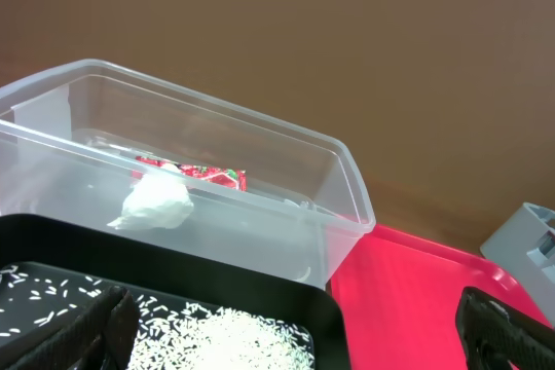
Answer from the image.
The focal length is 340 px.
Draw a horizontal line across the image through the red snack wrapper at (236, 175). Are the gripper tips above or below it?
Below.
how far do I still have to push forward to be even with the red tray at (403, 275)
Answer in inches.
9.8 inches.
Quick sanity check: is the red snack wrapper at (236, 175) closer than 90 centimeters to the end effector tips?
Yes.
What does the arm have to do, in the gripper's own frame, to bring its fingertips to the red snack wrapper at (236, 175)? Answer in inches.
Left by 3.1 inches; down by 4.1 inches; forward by 12.6 inches.
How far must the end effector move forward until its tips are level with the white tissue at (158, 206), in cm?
15.3 centimeters.
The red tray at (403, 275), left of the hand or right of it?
Right.
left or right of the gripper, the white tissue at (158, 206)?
Left.
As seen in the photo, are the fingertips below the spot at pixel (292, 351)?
No.
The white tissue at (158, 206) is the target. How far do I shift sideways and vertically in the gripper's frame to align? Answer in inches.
Left by 4.2 inches; down by 2.2 inches.
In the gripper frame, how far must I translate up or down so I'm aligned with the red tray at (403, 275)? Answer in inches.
Down by 8.2 inches.
